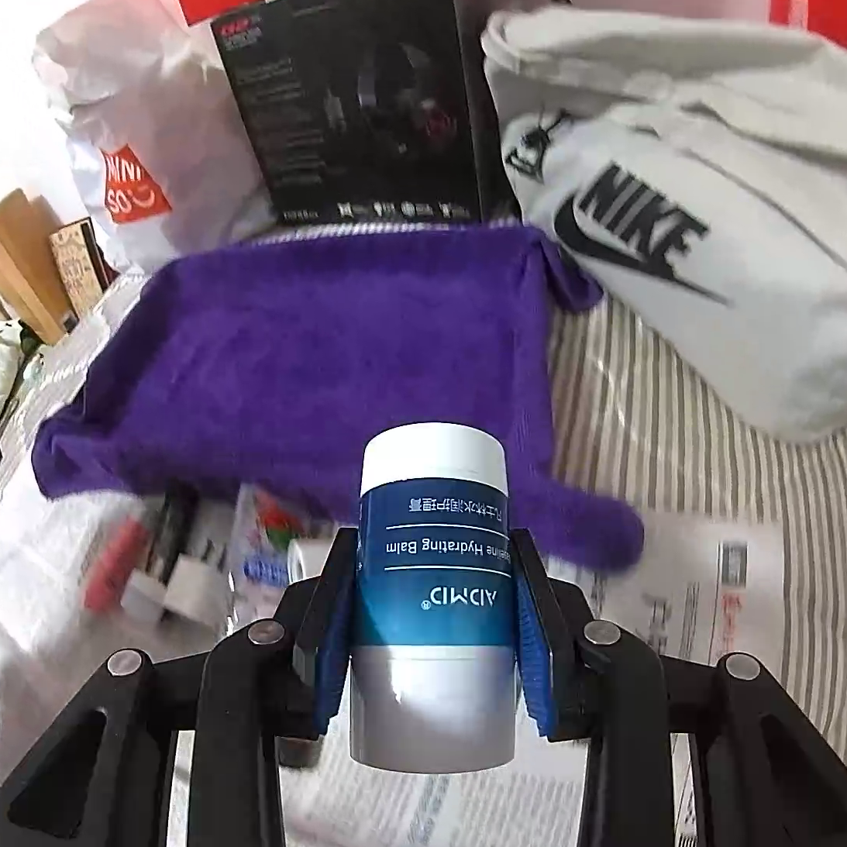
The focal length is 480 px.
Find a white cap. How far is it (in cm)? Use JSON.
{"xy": [425, 448], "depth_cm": 10.2}
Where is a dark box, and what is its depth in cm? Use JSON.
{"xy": [356, 77], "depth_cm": 29.6}
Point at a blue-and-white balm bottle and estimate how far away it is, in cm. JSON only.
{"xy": [434, 693], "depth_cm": 7.8}
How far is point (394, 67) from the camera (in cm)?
28.4
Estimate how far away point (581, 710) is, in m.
0.06
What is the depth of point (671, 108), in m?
0.21
